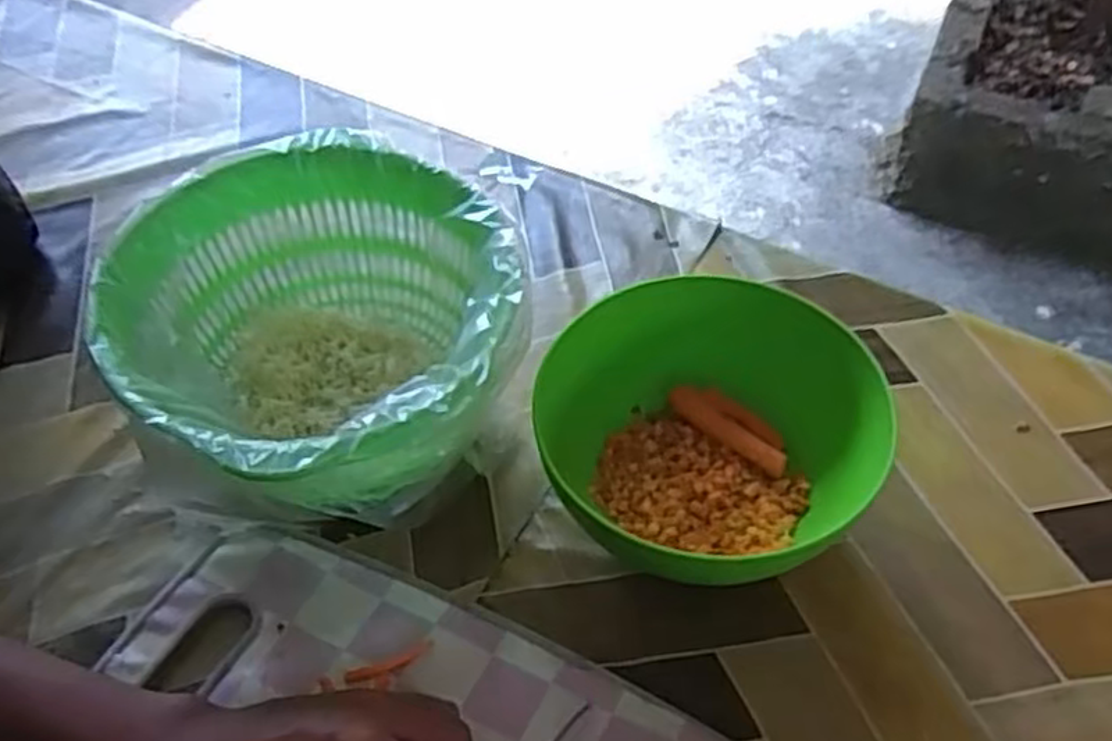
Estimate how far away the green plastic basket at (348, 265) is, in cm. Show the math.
Edges: (84, 327), (532, 327)
Real size ≈ 25.8 cm
Apparent size = 532 - 84 = 448 px
Focal length ≈ 920 px
Depth = focal length * real size / apparent size = 920 * 25.8 / 448 = 53.0 cm
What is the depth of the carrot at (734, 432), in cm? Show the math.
Edges: (672, 389), (787, 464)
Real size ≈ 8.2 cm
Apparent size = sqrt((787 - 672)^2 + (464 - 389)^2) = 137 px
Depth = focal length * real size / apparent size = 920 * 8.2 / 137 = 55.1 cm
